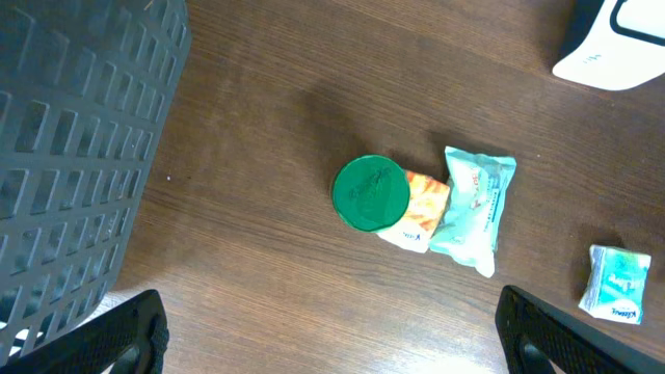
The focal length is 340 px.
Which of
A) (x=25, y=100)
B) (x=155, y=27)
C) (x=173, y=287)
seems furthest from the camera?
(x=173, y=287)

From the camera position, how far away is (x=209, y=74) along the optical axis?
359mm

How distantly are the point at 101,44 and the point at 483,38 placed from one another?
14.10 inches

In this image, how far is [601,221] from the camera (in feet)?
1.239

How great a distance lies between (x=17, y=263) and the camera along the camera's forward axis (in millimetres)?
193

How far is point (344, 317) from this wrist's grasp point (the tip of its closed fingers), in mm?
293

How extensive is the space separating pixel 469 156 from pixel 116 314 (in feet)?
1.114

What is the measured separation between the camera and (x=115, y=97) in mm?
238

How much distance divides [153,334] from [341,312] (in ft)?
0.980

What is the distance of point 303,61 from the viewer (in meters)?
0.363

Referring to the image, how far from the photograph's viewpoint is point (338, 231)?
0.367 m

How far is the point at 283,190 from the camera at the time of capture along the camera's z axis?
0.364 metres

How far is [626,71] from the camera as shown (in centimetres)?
33.4

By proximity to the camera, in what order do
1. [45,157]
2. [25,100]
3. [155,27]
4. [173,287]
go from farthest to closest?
[173,287]
[155,27]
[45,157]
[25,100]

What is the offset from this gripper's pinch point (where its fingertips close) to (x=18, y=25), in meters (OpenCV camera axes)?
(-0.135, -0.104, 0.049)

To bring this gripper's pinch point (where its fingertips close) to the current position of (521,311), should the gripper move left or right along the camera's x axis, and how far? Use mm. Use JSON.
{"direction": "right", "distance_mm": 48}

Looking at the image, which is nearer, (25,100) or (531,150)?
(25,100)

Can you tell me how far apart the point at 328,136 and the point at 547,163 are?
0.246 metres

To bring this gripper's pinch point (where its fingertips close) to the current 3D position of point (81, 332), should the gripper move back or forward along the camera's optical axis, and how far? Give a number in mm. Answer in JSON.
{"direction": "back", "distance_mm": 26}

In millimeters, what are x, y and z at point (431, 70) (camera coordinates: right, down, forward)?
(107, -129, 369)

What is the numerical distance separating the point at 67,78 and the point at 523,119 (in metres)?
0.405

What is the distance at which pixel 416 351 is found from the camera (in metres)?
0.371

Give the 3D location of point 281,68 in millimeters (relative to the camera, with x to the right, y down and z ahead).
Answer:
(-57, -129, 362)

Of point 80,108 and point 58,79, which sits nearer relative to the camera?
point 58,79

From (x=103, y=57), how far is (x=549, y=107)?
1.373 feet

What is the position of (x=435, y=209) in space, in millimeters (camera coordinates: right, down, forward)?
(102, 21, 337)
